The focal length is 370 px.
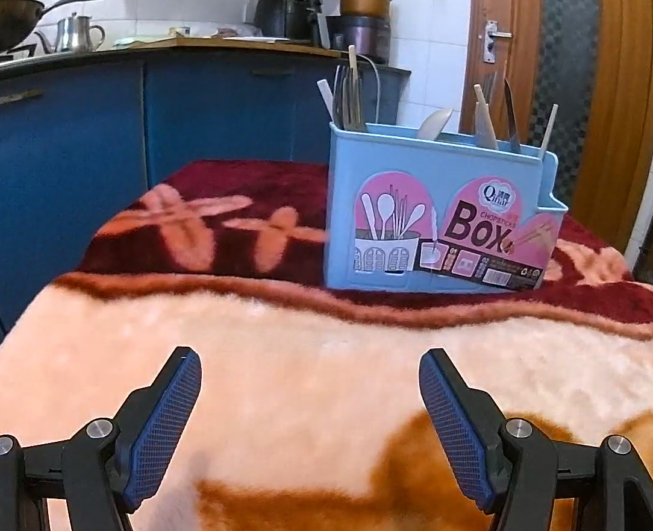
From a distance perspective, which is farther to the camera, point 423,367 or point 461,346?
point 461,346

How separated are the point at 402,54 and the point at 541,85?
2.104 feet

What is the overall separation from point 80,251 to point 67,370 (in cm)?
54.8

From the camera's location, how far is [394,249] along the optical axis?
249 mm

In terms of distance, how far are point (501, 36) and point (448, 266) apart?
137.6 cm

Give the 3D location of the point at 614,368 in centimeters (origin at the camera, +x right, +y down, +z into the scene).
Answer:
(19.5, 7.1, 18.9)

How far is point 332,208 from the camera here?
0.245 metres

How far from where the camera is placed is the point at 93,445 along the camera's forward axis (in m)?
0.064

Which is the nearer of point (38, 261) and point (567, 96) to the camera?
point (38, 261)

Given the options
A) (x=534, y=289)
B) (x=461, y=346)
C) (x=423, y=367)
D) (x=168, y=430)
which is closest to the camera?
(x=168, y=430)

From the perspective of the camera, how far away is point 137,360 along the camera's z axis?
0.177 meters

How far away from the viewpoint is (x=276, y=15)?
1.077 meters

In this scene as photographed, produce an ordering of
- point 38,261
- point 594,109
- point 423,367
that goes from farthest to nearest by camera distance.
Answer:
point 594,109
point 38,261
point 423,367

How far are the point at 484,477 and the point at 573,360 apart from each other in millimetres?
186

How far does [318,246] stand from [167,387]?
23.2cm

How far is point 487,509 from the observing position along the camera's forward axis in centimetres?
6.1

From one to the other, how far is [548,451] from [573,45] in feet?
5.219

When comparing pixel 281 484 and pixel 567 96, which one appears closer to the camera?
pixel 281 484

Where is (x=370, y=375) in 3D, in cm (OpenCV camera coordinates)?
(2.3, 5.7, 18.7)

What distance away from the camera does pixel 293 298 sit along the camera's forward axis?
0.242m

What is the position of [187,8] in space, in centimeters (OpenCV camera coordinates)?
(-48.8, -91.4, 102.6)

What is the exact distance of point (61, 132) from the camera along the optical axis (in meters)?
0.481

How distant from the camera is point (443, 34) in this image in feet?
4.349
